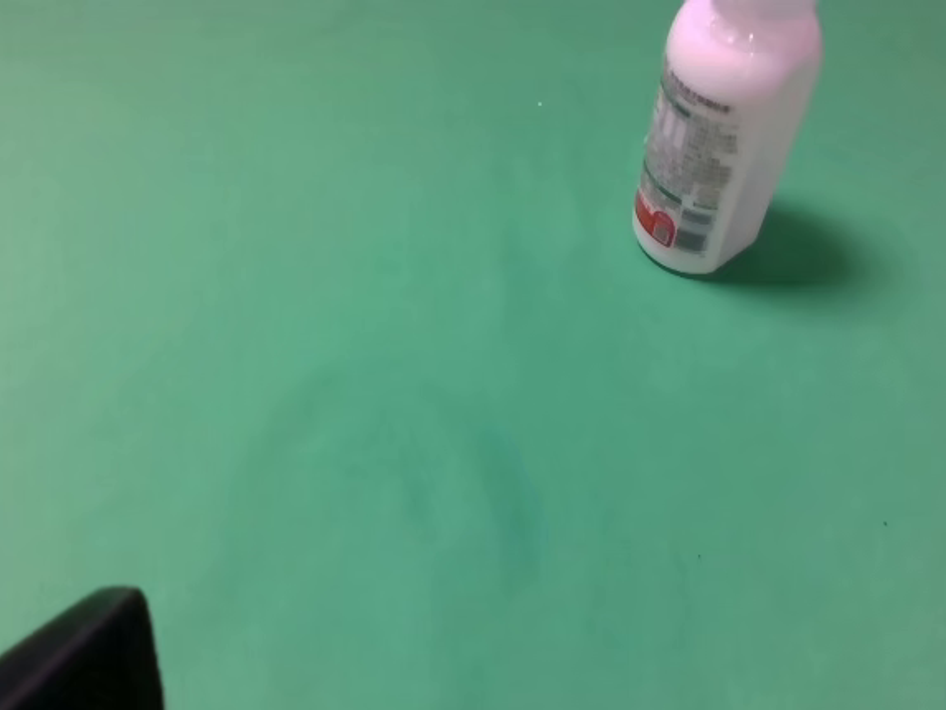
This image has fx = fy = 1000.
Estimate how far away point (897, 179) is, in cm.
49.1
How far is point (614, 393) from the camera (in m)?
0.417
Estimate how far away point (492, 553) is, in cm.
37.6
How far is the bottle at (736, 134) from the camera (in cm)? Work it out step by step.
Actual span ≈ 5.6 cm
Endpoints: (650, 118), (791, 145)
Apparent span = √((791 − 650)² + (145 − 118)²) = 144 px
Depth = focal length × actual span / apparent span = 1000 × 5.6 / 144 = 38.9 cm
